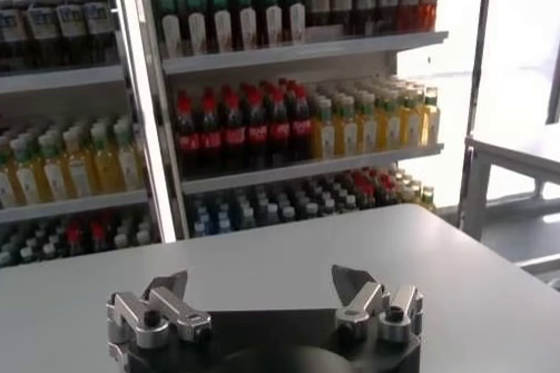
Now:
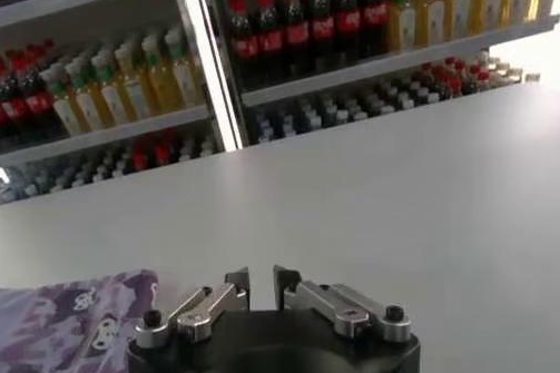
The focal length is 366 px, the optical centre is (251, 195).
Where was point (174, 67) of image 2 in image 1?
[119, 153]
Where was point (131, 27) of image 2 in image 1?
[84, 110]
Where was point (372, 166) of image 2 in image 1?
[280, 269]
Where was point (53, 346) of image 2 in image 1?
out of view
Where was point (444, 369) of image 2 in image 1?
out of view
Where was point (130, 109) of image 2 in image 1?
[71, 187]
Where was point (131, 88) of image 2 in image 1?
[75, 168]
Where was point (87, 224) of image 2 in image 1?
[9, 310]
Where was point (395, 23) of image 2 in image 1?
[318, 136]
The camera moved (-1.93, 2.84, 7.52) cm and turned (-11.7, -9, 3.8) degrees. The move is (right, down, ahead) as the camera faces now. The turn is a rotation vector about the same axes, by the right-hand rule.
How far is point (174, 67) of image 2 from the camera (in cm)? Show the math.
Same point in image 1: (119, 153)
Lens distortion: small
With the camera's turn undone = (119, 153) rotated by (11.7, 9, -3.8) degrees = (172, 85)
Shift in y = 85 - 67 = 18 px
Pixels from centre = 85 - 195 = -110 px
Depth = (focal length * move down - pixels from centre * move ahead) / shift = (366 * 2.84 - (-110) * 7.52) / 18 = (1039.44 - (-827.2)) / 18 = 1866.64 / 18 = 103.7 cm
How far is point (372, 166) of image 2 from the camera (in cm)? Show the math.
Same point in image 1: (280, 269)
Lens distortion: small
With the camera's turn undone = (280, 269) rotated by (11.7, 9, -3.8) degrees = (341, 190)
Shift in x = 341 - 372 = -31 px
Pixels from centre = 341 - 251 = 90 px
Depth = (focal length * move right - pixels from centre * move ahead) / shift = (366 * (-1.93) - 90 * 7.52) / (-31) = (-706.38 - 676.8) / (-31) = -1383.18 / (-31) = 44.6 cm
